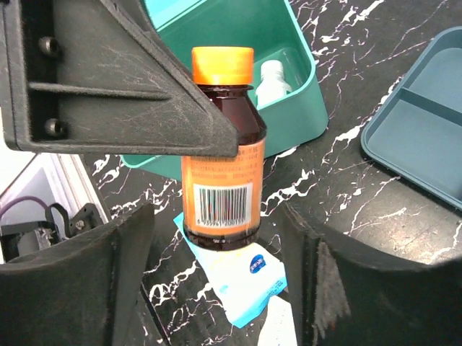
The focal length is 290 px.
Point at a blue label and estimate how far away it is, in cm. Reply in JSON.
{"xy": [257, 263], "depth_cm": 31.9}
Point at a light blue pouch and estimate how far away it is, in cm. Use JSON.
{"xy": [247, 275], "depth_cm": 31.9}
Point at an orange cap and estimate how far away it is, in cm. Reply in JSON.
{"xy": [217, 65], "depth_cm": 11.9}
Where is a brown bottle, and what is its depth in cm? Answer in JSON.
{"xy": [221, 187], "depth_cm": 13.2}
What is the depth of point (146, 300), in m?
0.400
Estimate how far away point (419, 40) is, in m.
0.318
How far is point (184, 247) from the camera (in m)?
0.392
